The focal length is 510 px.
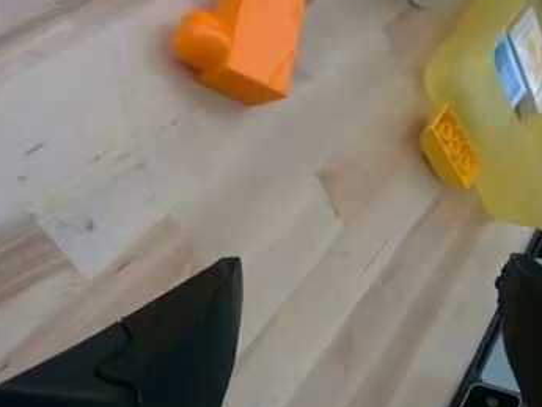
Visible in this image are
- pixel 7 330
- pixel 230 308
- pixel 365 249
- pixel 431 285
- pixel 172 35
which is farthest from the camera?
pixel 431 285

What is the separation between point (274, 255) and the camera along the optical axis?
300mm

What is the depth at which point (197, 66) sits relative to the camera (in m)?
0.26

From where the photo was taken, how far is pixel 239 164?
0.943 feet

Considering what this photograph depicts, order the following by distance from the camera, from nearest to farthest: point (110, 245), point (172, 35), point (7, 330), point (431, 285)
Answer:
point (7, 330) < point (110, 245) < point (172, 35) < point (431, 285)

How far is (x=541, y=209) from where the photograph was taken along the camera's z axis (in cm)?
40.1

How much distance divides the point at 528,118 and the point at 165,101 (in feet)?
1.26

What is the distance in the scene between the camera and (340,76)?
338 mm

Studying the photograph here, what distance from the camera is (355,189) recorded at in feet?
1.13

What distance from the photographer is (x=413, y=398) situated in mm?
375

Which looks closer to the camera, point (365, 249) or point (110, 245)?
point (110, 245)

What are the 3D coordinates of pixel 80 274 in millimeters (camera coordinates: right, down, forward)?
(-83, 31, 235)

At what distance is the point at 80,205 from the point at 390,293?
0.728 ft

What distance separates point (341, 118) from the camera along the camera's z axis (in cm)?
33.8

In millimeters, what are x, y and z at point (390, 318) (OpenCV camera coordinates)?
(86, 82, 362)

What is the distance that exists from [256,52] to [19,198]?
0.13 m

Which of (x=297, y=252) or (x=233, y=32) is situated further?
(x=297, y=252)

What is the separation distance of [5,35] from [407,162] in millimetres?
271

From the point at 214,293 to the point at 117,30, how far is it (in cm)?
19.7

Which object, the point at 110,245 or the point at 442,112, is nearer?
the point at 110,245

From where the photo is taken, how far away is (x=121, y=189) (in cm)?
24.7

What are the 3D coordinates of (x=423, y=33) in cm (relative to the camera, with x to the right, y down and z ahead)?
(12.3, -13.7, 39.6)

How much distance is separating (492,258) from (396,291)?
0.461ft
